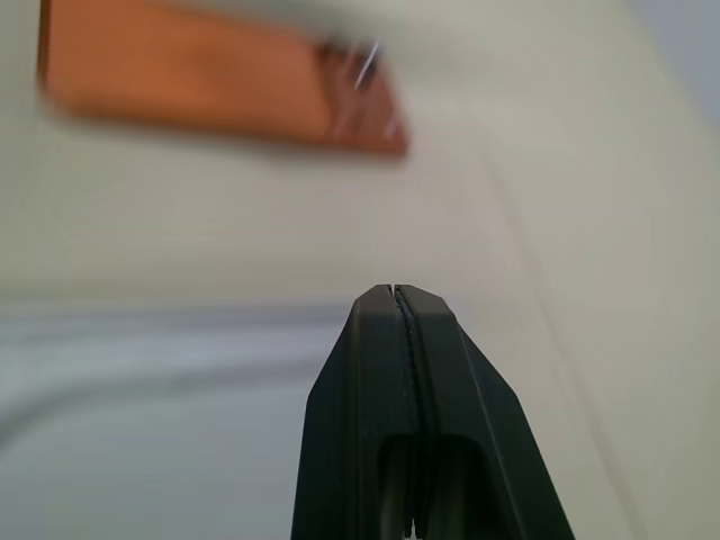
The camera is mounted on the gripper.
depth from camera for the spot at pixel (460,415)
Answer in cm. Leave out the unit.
6.0
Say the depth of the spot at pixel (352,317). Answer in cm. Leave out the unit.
7.7
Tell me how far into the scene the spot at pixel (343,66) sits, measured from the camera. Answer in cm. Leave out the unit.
26.4
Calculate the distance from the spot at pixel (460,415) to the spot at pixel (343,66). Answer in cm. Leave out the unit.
24.8
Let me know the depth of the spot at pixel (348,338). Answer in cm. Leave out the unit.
7.4
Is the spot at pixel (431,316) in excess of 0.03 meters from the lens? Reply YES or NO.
YES.
